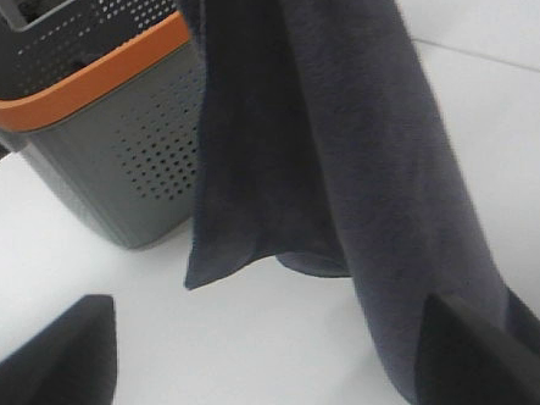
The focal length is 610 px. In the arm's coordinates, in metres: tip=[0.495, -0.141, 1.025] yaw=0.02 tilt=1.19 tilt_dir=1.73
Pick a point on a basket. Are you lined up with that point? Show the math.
Basket: pixel (90, 90)
Where the gripper would land if it went straight down: below the image
Error right in the image ~ -0.181 m
Error up in the image ~ 0.333 m
Image right, in the arm's axes = (cos(yaw), sin(yaw)) = (cos(0.02), sin(0.02)) = (1.000, 0.020)
Image up, in the arm's axes = (-sin(yaw), cos(yaw)) = (-0.020, 1.000)
Move = error right * image right + error up * image up = -0.181 * (1.000, 0.020) + 0.333 * (-0.020, 1.000) = (-0.188, 0.329) m
Goal = tip + move = (0.495, -0.141) + (-0.188, 0.329) = (0.307, 0.188) m
Length of the move = sqrt((-0.188)**2 + 0.329**2) = 0.379 m
Lined up (within 0.02 m)? 0.379 >= 0.02, so no
